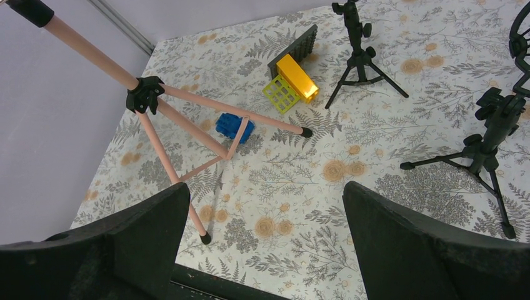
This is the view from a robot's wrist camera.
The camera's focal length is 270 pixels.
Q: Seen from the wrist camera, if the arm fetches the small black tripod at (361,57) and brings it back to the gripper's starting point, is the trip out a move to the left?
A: no
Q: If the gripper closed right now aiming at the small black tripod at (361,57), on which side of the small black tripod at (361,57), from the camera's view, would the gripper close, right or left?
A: left
